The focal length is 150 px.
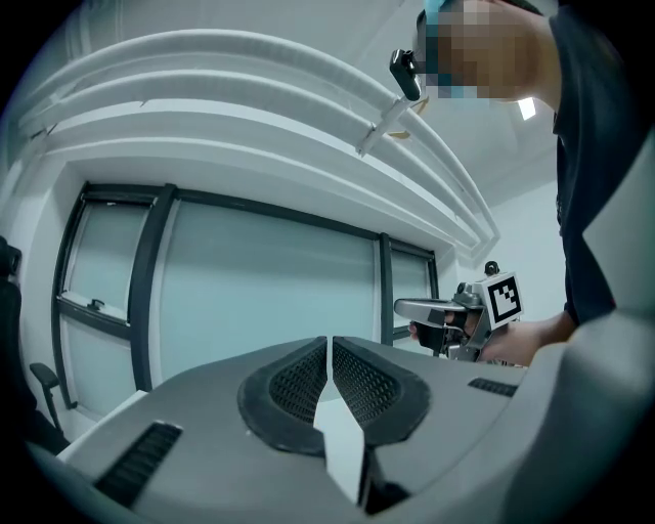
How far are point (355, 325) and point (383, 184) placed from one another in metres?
1.127

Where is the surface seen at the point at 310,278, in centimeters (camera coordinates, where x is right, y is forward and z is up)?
(-12.8, 109.0, -12.9)

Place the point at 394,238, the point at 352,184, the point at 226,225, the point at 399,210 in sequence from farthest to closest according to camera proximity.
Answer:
1. the point at 394,238
2. the point at 399,210
3. the point at 352,184
4. the point at 226,225

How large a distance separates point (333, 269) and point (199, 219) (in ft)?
3.332

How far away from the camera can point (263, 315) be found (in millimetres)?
896

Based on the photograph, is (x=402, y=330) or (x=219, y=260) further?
(x=402, y=330)

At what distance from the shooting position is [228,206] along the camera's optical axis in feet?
2.982

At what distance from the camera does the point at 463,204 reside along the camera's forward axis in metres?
1.217

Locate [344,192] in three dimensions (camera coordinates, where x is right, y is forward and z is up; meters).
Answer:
(0.102, 0.940, 0.437)

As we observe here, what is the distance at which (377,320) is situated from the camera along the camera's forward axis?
126.9 centimetres

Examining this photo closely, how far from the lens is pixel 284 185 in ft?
2.691

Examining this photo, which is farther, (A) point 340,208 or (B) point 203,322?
(A) point 340,208

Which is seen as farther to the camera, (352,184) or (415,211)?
(415,211)

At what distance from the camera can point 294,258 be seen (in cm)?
106.9

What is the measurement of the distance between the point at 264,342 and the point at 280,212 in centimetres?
87.5

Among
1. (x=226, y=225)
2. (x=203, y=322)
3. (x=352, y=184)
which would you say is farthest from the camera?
(x=352, y=184)

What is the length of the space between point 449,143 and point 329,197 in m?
2.360

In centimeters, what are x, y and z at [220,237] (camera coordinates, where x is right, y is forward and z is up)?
(-69.2, 87.0, 14.8)

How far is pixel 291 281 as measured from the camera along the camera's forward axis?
1022mm

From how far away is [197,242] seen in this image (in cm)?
79.6

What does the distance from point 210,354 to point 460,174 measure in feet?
6.726

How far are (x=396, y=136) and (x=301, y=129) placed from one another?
0.574 metres

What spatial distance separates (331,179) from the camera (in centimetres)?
92.7
